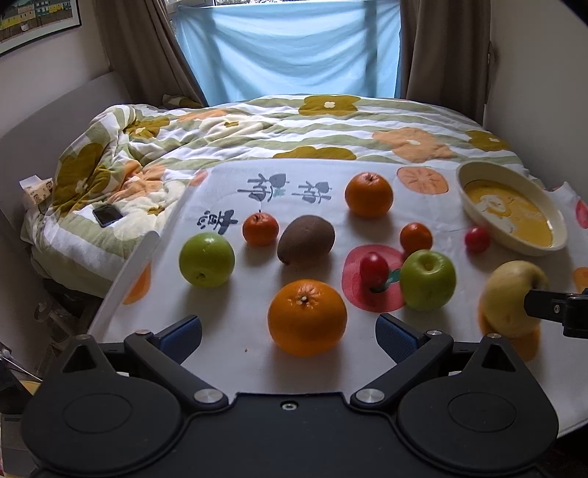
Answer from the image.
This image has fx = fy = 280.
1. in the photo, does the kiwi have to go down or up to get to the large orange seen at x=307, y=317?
Down.
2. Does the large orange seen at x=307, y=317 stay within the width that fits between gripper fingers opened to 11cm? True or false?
True.
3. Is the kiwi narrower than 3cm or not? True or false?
False.
